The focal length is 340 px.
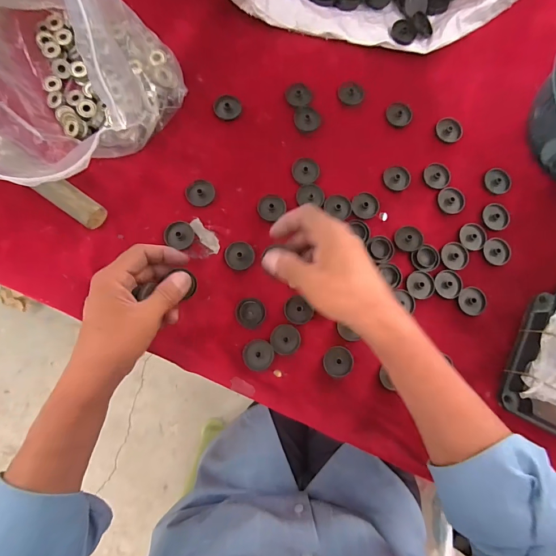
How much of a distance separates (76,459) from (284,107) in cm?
44.2

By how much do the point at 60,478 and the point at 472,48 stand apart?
0.676 metres

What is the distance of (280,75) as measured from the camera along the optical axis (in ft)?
1.458

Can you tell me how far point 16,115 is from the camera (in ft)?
1.182

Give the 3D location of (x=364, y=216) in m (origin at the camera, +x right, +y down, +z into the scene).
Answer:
(0.105, -0.074, 0.413)

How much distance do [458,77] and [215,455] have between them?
2.034ft

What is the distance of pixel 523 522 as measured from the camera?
0.224 m

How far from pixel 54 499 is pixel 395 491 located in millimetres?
386

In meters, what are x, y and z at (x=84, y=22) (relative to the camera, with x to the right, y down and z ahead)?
(-0.134, -0.177, 0.250)

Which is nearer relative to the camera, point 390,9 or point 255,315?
point 255,315

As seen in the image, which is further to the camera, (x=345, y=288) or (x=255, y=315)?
(x=255, y=315)

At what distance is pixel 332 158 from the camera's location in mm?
428

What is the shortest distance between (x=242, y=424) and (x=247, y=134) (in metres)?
0.397

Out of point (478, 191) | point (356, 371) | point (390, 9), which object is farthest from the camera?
point (390, 9)

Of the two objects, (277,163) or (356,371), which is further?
(277,163)

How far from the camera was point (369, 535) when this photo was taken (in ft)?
1.053

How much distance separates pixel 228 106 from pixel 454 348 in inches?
15.63

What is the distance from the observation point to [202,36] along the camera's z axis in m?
0.457

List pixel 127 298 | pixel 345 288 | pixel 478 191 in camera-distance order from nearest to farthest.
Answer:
pixel 345 288, pixel 127 298, pixel 478 191

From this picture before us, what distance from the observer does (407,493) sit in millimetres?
434

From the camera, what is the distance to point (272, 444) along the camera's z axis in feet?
1.549

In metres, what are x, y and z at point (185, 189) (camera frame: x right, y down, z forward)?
(-0.108, -0.103, 0.409)

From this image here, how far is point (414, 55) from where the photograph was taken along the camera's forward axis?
0.452m
